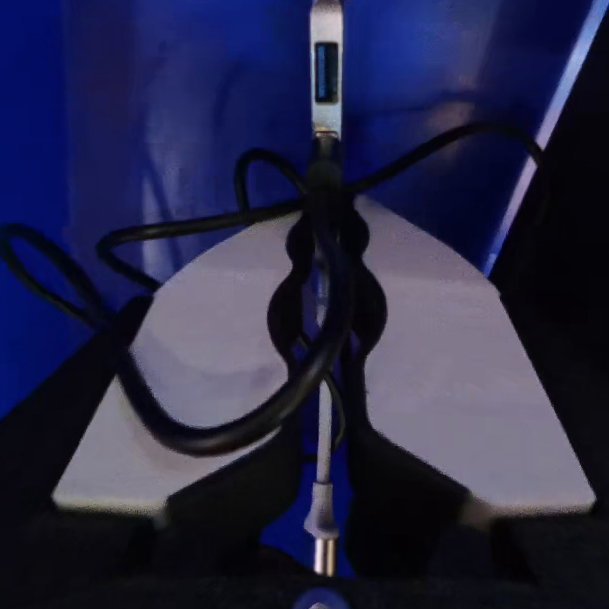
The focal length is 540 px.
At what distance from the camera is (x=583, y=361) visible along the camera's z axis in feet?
0.27

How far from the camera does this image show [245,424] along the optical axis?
0.236ft

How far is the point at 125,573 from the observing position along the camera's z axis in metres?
0.06

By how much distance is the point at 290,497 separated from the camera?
8.1 centimetres

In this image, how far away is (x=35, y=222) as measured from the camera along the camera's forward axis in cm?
15.2

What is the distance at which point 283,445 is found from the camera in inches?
2.89

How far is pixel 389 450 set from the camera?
7.0cm

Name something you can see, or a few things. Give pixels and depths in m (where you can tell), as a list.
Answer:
- thin silver USB hub (327, 21): 0.103 m
- black cable (214, 433)

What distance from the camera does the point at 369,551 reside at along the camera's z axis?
15.5cm
